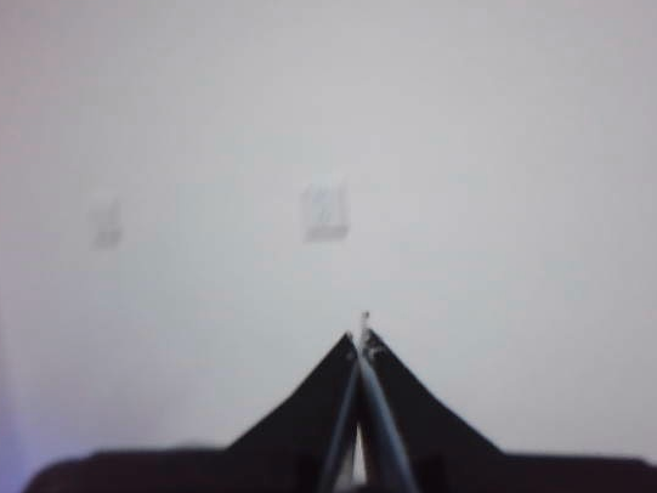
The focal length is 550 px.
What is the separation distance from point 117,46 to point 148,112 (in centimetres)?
12.5

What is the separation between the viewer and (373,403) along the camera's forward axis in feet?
0.331

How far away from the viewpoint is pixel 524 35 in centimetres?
76.1

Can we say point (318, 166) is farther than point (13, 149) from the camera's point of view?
No

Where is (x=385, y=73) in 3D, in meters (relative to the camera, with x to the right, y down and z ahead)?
(0.088, -0.266, 0.835)

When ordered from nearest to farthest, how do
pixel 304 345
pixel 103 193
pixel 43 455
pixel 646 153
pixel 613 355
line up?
1. pixel 646 153
2. pixel 613 355
3. pixel 304 345
4. pixel 103 193
5. pixel 43 455

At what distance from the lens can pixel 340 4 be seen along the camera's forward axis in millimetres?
842

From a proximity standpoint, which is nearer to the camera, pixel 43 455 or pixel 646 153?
pixel 646 153

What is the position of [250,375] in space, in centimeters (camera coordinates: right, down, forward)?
(-14.5, 24.2, 104.0)

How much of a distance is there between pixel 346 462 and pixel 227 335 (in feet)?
3.096

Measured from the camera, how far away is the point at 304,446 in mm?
81

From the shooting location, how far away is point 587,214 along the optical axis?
76.6 centimetres

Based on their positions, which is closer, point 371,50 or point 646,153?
point 646,153

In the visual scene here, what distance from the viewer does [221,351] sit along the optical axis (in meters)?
1.049

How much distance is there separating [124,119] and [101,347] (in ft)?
1.538

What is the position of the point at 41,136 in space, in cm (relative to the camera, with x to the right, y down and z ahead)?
(-53.3, -20.6, 105.7)

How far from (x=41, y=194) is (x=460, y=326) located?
82.1 centimetres

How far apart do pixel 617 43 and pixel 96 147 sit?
34.33 inches

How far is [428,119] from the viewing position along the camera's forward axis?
0.824 metres

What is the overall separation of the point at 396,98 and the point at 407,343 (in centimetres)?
39.0

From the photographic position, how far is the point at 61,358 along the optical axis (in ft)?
3.949

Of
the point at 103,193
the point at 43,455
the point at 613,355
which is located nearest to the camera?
the point at 613,355

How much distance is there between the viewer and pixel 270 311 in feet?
3.192
